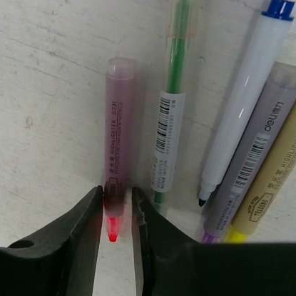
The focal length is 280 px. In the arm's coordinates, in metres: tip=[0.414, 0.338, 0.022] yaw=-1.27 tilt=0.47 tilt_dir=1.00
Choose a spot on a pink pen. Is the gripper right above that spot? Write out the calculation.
Pink pen: at (119, 124)
Going straight down, the gripper lands at: (116, 194)
Offset right in the image ≈ 0.005 m
Offset up in the image ≈ 0.042 m
Image right, in the arm's axes = (cos(yaw), sin(yaw)) = (cos(-1.27), sin(-1.27)) = (0.296, -0.955)
Image up, in the arm's axes = (-sin(yaw), cos(yaw)) = (0.955, 0.296)
Move = offset right · image right + offset up · image up = 0.005 · (0.296, -0.955) + 0.042 · (0.955, 0.296) = (0.042, 0.008) m
Goal = tip + move = (0.414, 0.338) + (0.042, 0.008) = (0.456, 0.346) m
Length of the move = √(0.042² + 0.008²) = 0.043 m
Lined up (within 0.02 m)? 0.043 ≥ 0.02, so no
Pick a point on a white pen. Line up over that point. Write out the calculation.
White pen: at (242, 109)
Going straight down, the gripper lands at: (116, 194)
Offset right in the image ≈ 0.053 m
Offset up in the image ≈ 0.055 m
Image right, in the arm's axes = (cos(yaw), sin(yaw)) = (cos(-1.27), sin(-1.27)) = (0.296, -0.955)
Image up, in the arm's axes = (-sin(yaw), cos(yaw)) = (0.955, 0.296)
Move = offset right · image right + offset up · image up = 0.053 · (0.296, -0.955) + 0.055 · (0.955, 0.296) = (0.068, -0.034) m
Goal = tip + move = (0.414, 0.338) + (0.068, -0.034) = (0.482, 0.304) m
Length of the move = √(0.068² + (-0.034)²) = 0.076 m
Lined up before the move (within 0.02 m)? 0.076 ≥ 0.02, so no
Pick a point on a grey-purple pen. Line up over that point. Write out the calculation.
Grey-purple pen: at (253, 160)
Going straight down, the gripper lands at: (116, 194)
Offset right in the image ≈ 0.061 m
Offset up in the image ≈ 0.037 m
Image right, in the arm's axes = (cos(yaw), sin(yaw)) = (cos(-1.27), sin(-1.27)) = (0.296, -0.955)
Image up, in the arm's axes = (-sin(yaw), cos(yaw)) = (0.955, 0.296)
Move = offset right · image right + offset up · image up = 0.061 · (0.296, -0.955) + 0.037 · (0.955, 0.296) = (0.053, -0.047) m
Goal = tip + move = (0.414, 0.338) + (0.053, -0.047) = (0.467, 0.291) m
Length of the move = √(0.053² + (-0.047)²) = 0.071 m
Lined up before the move (within 0.02 m)? 0.071 ≥ 0.02, so no
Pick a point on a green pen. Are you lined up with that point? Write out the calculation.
Green pen: at (171, 124)
Going straight down, the gripper lands at: (116, 194)
Offset right in the image ≈ 0.027 m
Offset up in the image ≈ 0.046 m
Image right, in the arm's axes = (cos(yaw), sin(yaw)) = (cos(-1.27), sin(-1.27)) = (0.296, -0.955)
Image up, in the arm's axes = (-sin(yaw), cos(yaw)) = (0.955, 0.296)
Move = offset right · image right + offset up · image up = 0.027 · (0.296, -0.955) + 0.046 · (0.955, 0.296) = (0.052, -0.012) m
Goal = tip + move = (0.414, 0.338) + (0.052, -0.012) = (0.466, 0.326) m
Length of the move = √(0.052² + (-0.012)²) = 0.053 m
Lined up (within 0.02 m)? 0.053 ≥ 0.02, so no
